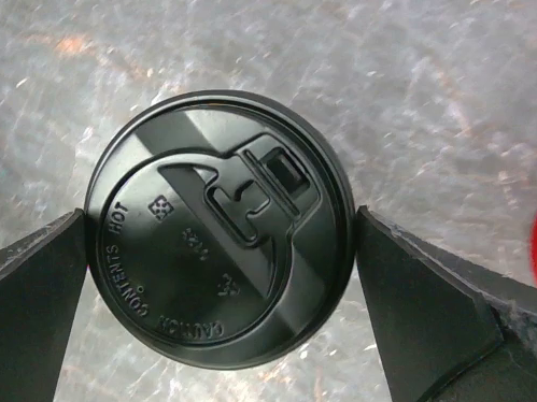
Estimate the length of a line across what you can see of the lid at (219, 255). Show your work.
Physical span ≈ 8.5 cm
Edges: (219, 91), (219, 368)
Span in pixels = 368 - 91 = 277 px
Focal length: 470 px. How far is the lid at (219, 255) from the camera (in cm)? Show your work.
Depth = focal length * physical span / span in pixels = 470 * 8.5 / 277 = 14.4 cm
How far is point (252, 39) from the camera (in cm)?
25.9
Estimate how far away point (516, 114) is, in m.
0.241
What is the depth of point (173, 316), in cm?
14.3
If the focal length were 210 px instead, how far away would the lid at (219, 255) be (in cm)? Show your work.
Depth = focal length * physical span / span in pixels = 210 * 8.5 / 277 = 6.4 cm
